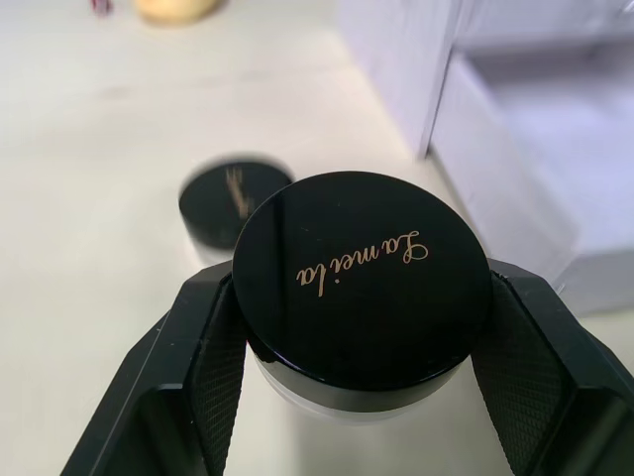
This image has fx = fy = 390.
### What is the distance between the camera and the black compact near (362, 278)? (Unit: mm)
77 mm

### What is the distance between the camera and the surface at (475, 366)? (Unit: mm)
84 mm

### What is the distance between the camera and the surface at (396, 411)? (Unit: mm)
77 mm

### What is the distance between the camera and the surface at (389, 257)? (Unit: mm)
80 mm

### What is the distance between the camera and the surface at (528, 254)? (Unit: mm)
144 mm

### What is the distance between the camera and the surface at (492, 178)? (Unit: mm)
162 mm

